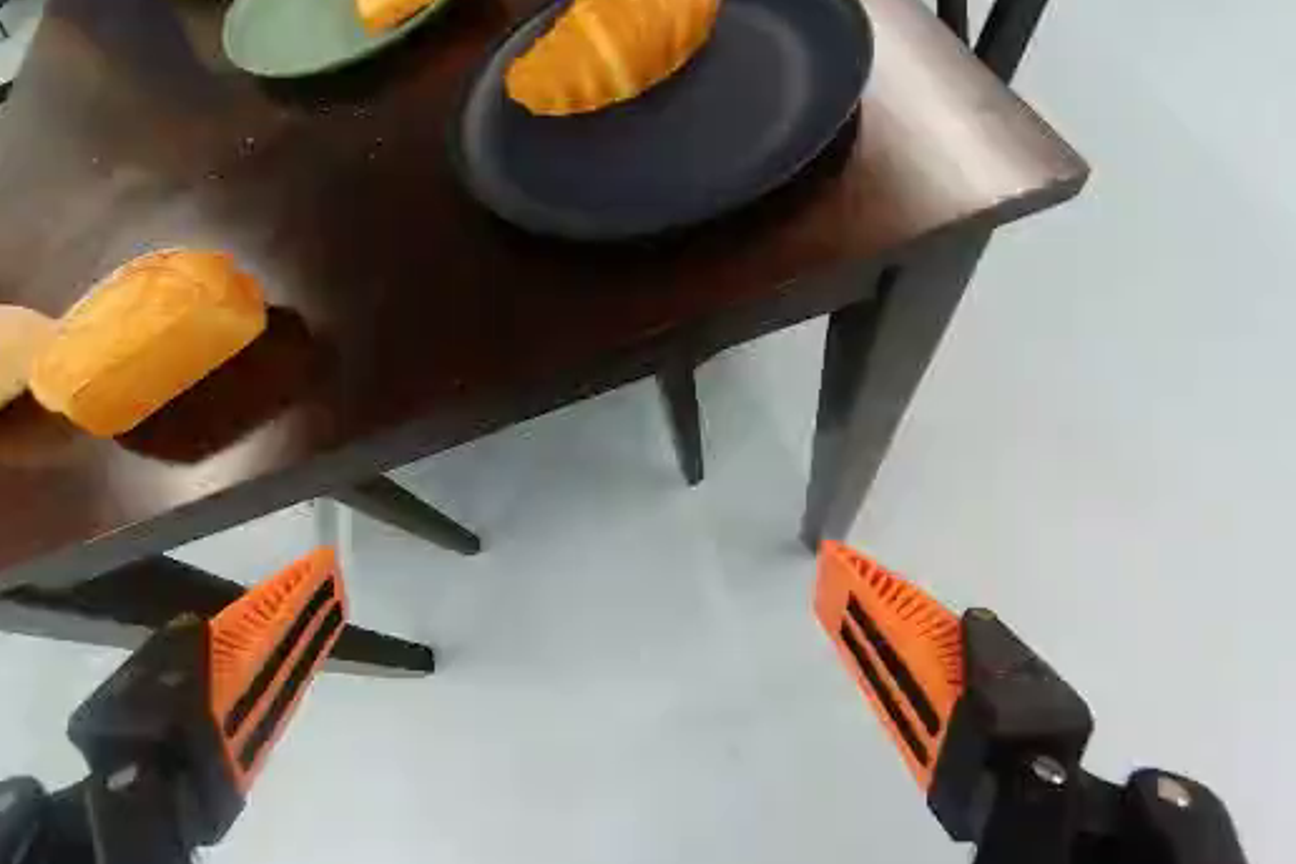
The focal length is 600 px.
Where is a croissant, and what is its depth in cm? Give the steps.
Pixel: (616, 41)
Edges: (574, 1), (657, 85)
Span in pixels = sqrt((657 - 574)^2 + (85 - 1)^2) = 118 px
Real span ≈ 6.9 cm
Depth = focal length * real span / span in pixels = 600 * 6.9 / 118 = 35.1 cm
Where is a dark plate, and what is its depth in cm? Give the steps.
Pixel: (717, 164)
Edges: (467, 186), (858, 2)
Span in pixels = sqrt((858 - 467)^2 + (186 - 2)^2) = 432 px
Real span ≈ 25.5 cm
Depth = focal length * real span / span in pixels = 600 * 25.5 / 432 = 35.4 cm
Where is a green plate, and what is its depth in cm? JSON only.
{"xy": [270, 36], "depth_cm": 53.3}
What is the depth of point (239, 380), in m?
0.361
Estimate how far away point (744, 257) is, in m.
0.308
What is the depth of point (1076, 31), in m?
1.223
